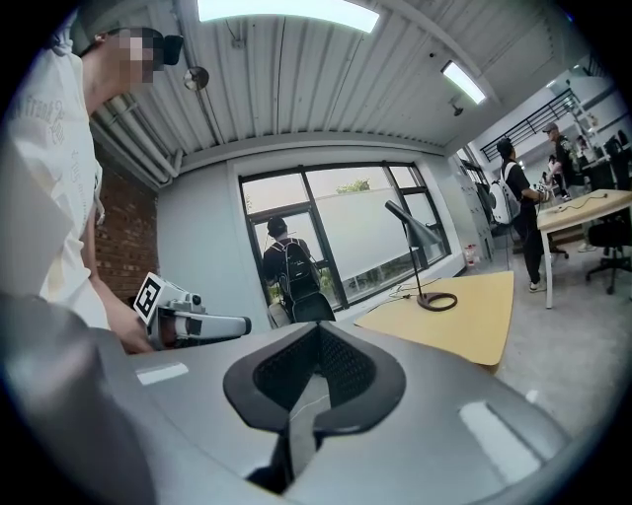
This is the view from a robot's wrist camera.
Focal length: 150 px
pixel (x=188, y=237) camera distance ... 139.8 cm
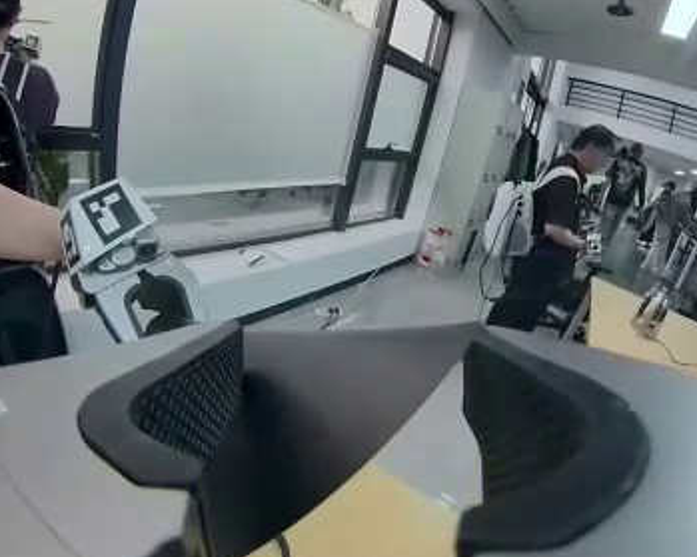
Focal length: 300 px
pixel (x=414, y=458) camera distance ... 146.4 cm
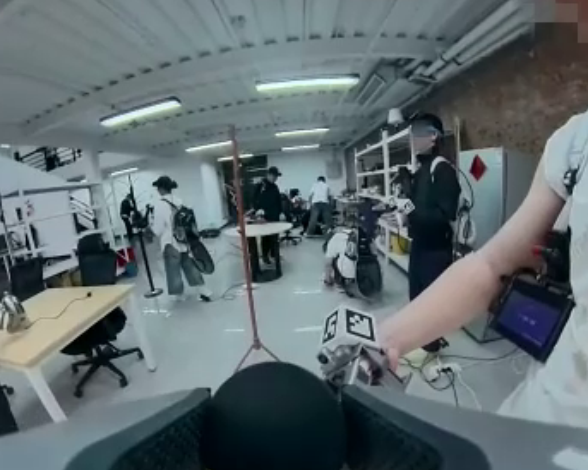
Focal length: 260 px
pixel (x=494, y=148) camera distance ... 156.1 cm
